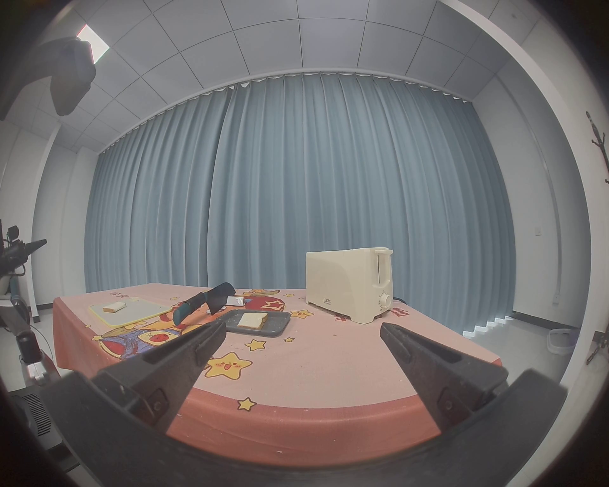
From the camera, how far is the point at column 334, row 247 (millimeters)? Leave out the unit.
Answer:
1183
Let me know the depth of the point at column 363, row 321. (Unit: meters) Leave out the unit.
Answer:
0.318
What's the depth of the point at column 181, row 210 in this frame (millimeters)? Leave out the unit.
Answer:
1297
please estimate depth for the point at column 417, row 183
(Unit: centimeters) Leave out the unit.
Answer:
117.6
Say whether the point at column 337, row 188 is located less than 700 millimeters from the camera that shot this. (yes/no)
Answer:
no
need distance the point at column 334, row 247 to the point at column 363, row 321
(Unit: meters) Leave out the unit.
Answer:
0.880
